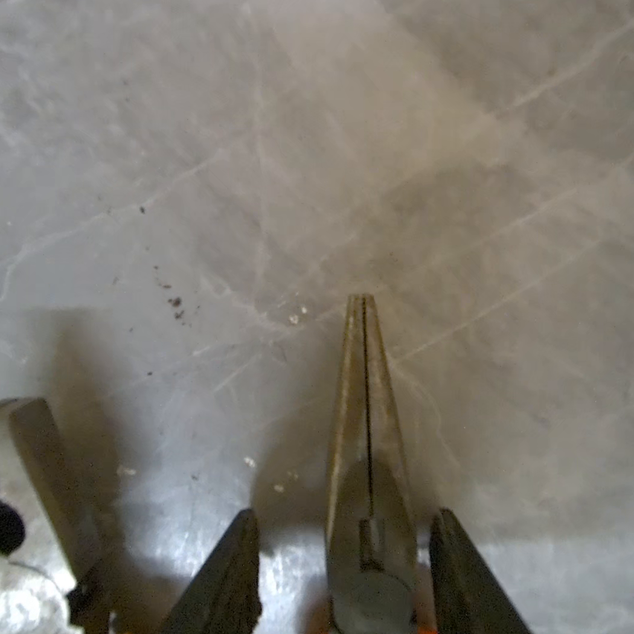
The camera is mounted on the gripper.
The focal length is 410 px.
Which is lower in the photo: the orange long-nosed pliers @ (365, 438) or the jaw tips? The jaw tips.
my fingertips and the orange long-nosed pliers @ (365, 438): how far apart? Approx. 31 millimeters.
